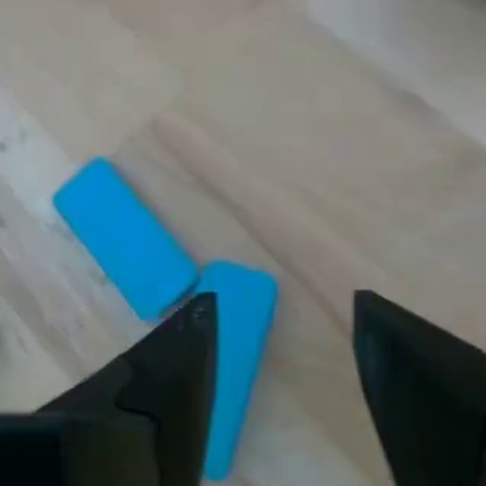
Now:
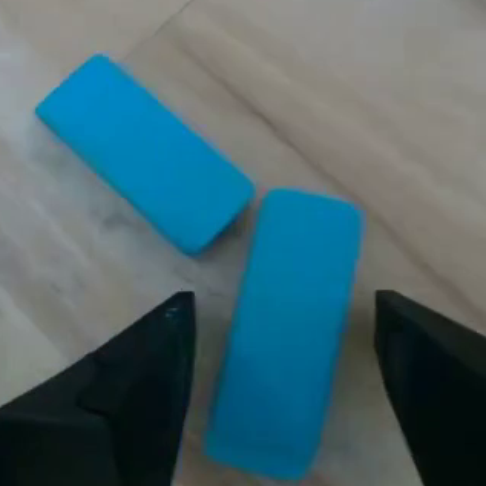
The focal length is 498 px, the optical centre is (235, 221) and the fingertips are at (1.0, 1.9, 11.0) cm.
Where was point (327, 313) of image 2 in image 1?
[244, 358]
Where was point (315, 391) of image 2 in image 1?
[232, 415]
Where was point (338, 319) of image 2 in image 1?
[254, 357]
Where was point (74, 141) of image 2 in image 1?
[76, 223]
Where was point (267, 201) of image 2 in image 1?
[207, 272]
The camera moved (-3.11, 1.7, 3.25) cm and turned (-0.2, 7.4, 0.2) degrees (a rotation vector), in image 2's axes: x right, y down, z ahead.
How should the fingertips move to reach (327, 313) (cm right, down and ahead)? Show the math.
Match in image 1: (244, 358)
Lens distortion: small
Without the rotation = (244, 358) rotated by (0.2, -7.4, -0.2) degrees = (180, 357)
Shift in x = 180 - 327 = -147 px
Pixels from centre = 180 - 235 = -55 px
Depth = (focal length · move right - pixels from centre · move ahead) / shift = (498 · (-3.11) - (-55) · 3.25) / (-147) = (-1548.78 - (-178.75)) / (-147) = -1370.03 / (-147) = 9.3 cm
Right of the camera = (x - centre x) · depth / focal length = (327 - 235) · 9.3 / 498 = 1.7 cm
Down from the camera = (y - centre y) · depth / focal length = (313 - 221) · 9.3 / 498 = 1.7 cm
Offset = (right, down, depth) - fingertips = (1.7, 1.7, 9.3) - (1.0, 1.9, 11.0) = (0.7, -0.2, -1.7) cm
Between the fingers? yes
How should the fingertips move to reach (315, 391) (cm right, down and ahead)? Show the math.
Match in image 1: (232, 415)
Lens distortion: small
Without the rotation = (232, 415) rotated by (0.2, -7.4, -0.2) degrees = (168, 415)
Shift in x = 168 - 315 = -147 px
Pixels from centre = 168 - 235 = -67 px
Depth = (focal length · move right - pixels from centre · move ahead) / shift = (498 · (-3.11) - (-67) · 3.25) / (-147) = (-1548.78 - (-217.75)) / (-147) = -1331.03 / (-147) = 9.1 cm
Right of the camera = (x - centre x) · depth / focal length = (315 - 235) · 9.1 / 498 = 1.5 cm
Down from the camera = (y - centre y) · depth / focal length = (391 - 221) · 9.1 / 498 = 3.1 cm
Offset = (right, down, depth) - fingertips = (1.5, 3.1, 9.1) - (1.0, 1.9, 11.0) = (0.5, 1.2, -1.9) cm
Between the fingers? yes
